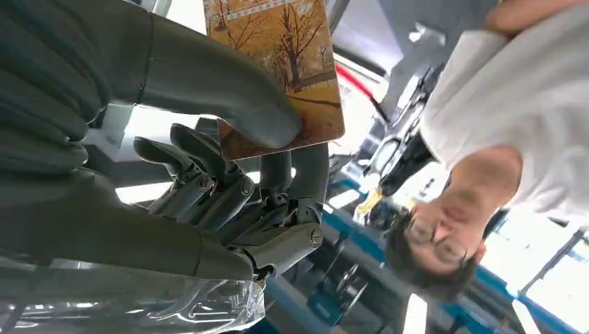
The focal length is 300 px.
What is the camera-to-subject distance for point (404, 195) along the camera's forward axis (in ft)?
6.284

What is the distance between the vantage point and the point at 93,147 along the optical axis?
10.473 ft

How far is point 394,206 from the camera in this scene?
1.968 metres

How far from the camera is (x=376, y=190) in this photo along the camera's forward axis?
6.387 feet

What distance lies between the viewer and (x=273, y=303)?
2.407 metres

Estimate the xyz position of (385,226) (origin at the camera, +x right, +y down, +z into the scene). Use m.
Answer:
(0.636, 0.395, 2.095)

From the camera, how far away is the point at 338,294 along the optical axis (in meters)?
2.089

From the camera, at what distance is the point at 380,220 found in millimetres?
2069

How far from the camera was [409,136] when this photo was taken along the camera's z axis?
1.820m

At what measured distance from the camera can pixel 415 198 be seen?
188.6 centimetres
